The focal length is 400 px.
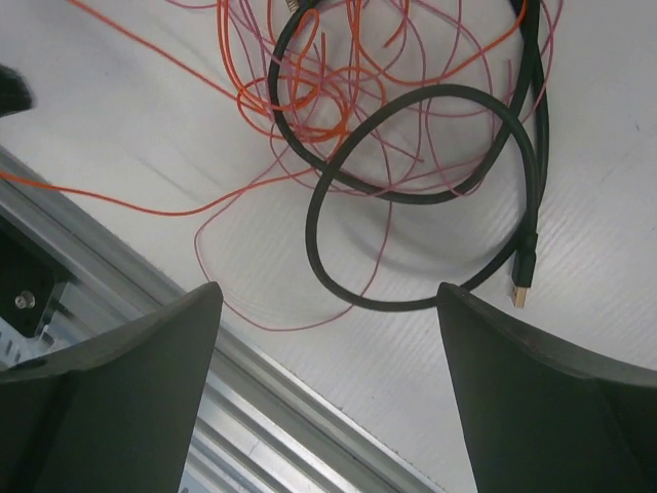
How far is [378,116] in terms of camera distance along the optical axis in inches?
7.06

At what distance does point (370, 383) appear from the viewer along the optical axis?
0.819 feet

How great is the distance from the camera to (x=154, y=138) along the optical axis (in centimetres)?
25.3

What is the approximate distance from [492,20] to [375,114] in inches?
3.04

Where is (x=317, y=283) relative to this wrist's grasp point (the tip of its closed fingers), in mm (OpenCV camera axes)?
(-6, 2, 95)

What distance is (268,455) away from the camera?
28.0 cm

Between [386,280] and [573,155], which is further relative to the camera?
[386,280]

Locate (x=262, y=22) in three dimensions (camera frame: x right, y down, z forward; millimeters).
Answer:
(-37, -127, 220)

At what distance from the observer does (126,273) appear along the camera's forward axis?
0.28 m

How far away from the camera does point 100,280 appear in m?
0.29

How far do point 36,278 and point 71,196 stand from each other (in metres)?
0.07

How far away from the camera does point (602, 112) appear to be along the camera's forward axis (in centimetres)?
18.8

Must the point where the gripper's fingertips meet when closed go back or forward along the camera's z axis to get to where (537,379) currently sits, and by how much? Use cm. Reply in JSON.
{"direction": "back", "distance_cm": 7.1}

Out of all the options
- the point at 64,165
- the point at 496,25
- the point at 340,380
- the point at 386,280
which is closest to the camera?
the point at 496,25

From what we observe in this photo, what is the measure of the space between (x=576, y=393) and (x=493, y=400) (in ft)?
0.12

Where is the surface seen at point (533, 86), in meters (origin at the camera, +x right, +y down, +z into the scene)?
(0.098, -0.079, 0.190)

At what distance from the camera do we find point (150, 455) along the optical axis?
0.307 ft

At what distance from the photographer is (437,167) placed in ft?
0.69

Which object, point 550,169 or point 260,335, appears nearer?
point 550,169

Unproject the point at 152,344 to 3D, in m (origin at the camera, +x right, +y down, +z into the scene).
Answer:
(-0.042, 0.022, 0.094)

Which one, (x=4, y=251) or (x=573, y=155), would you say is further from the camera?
(x=4, y=251)

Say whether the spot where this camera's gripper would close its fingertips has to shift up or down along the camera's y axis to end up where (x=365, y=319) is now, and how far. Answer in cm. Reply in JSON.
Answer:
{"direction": "down", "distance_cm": 2.3}

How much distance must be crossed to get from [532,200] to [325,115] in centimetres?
11.6

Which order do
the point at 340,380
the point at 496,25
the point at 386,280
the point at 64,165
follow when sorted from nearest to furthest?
the point at 496,25
the point at 386,280
the point at 340,380
the point at 64,165

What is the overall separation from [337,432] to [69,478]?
8.56 inches

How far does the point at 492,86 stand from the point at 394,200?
72 mm

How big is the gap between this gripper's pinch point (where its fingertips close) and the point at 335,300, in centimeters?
9.5
